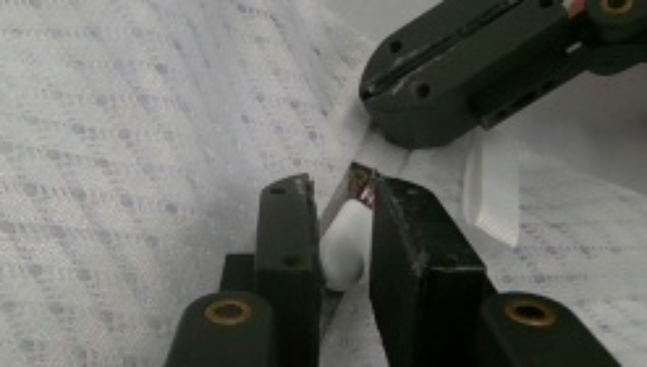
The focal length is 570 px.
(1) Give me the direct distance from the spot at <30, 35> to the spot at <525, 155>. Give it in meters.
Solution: 0.112 meters
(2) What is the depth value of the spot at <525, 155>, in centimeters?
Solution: 14.1 centimeters
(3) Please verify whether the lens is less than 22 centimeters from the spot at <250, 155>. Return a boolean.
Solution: True
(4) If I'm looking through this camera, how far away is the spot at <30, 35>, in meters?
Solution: 0.106 meters
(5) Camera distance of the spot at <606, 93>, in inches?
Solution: 7.1 inches
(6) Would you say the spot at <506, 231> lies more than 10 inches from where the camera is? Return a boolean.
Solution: False
